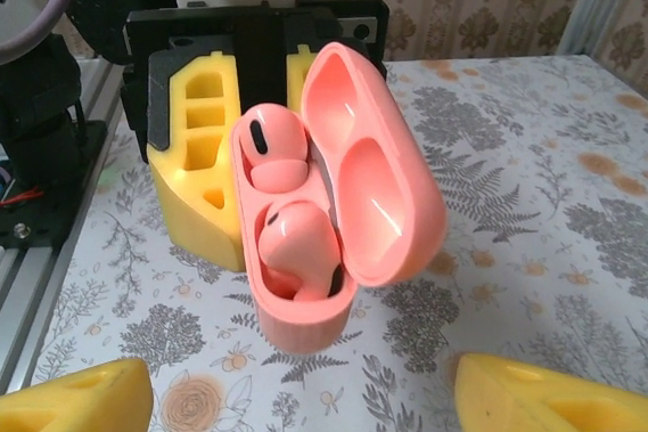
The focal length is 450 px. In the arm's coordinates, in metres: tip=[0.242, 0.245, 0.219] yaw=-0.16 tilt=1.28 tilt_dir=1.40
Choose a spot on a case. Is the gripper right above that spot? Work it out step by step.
Case: pixel (297, 310)
Where the gripper would land: (303, 377)
Offset right in the image ≈ -0.002 m
Offset up in the image ≈ 0.004 m
Image right, in the arm's axes = (cos(yaw), sin(yaw)) = (cos(-0.16), sin(-0.16)) = (0.987, -0.159)
Image up, in the arm's axes = (-sin(yaw), cos(yaw)) = (0.159, 0.987)
Move = offset right × image right + offset up × image up = -0.002 × (0.987, -0.159) + 0.004 × (0.159, 0.987) = (-0.001, 0.004) m
Goal = tip + move = (0.242, 0.245) + (-0.001, 0.004) = (0.241, 0.249) m
Distance to move = √((-0.001)² + 0.004²) = 0.004 m
Lined up (within 0.02 m)? 0.004 < 0.02, so yes
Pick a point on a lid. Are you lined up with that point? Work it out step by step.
Lid: pixel (375, 180)
Where the gripper would land: (303, 377)
Offset right in the image ≈ 0.013 m
Offset up in the image ≈ 0.020 m
Image right, in the arm's axes = (cos(yaw), sin(yaw)) = (cos(-0.16), sin(-0.16)) = (0.987, -0.159)
Image up, in the arm's axes = (-sin(yaw), cos(yaw)) = (0.159, 0.987)
Move = offset right × image right + offset up × image up = 0.013 × (0.987, -0.159) + 0.020 × (0.159, 0.987) = (0.016, 0.018) m
Goal = tip + move = (0.242, 0.245) + (0.016, 0.018) = (0.258, 0.263) m
Distance to move = √(0.016² + 0.018²) = 0.024 m
Lined up (within 0.02 m)? 0.024 ≥ 0.02, so no
